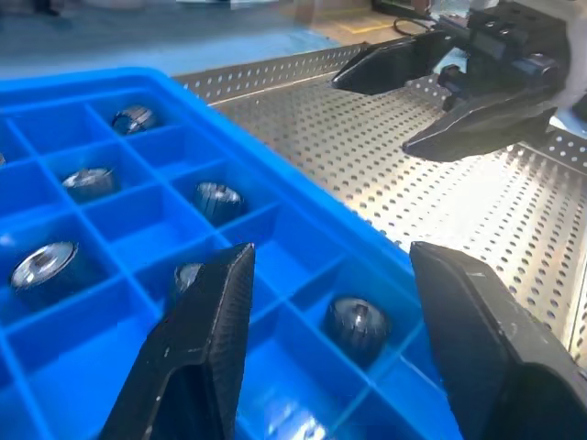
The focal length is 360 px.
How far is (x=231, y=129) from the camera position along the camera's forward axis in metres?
0.264

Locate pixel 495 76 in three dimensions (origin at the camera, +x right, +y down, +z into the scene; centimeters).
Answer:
(11.1, -7.9, 19.4)

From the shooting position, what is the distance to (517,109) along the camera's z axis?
17.6cm

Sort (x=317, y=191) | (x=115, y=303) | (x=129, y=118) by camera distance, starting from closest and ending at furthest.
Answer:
(x=115, y=303) < (x=317, y=191) < (x=129, y=118)

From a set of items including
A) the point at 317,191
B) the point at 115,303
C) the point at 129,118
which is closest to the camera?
the point at 115,303

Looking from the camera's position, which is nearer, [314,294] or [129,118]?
[314,294]

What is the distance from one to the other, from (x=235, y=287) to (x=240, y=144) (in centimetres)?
18.7

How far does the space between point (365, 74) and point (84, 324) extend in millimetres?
199

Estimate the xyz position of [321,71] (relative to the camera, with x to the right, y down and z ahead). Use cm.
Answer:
(4.7, -23.8, 57.3)

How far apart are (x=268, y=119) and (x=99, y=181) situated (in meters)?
0.239

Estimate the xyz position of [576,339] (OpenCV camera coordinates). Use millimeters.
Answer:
(196, 82, 244)

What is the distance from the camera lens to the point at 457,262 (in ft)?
0.264

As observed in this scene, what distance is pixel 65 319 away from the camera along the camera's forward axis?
167mm

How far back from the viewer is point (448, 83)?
0.229 m

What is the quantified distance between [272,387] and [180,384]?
13.7cm

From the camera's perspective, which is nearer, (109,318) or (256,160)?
(109,318)

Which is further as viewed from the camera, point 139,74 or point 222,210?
point 139,74

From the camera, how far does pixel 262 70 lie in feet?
1.562

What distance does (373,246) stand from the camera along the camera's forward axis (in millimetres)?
202

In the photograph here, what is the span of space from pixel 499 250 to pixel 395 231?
0.096 m

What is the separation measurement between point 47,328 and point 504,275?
31.5 centimetres

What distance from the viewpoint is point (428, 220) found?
1.096 feet

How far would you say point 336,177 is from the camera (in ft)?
1.194
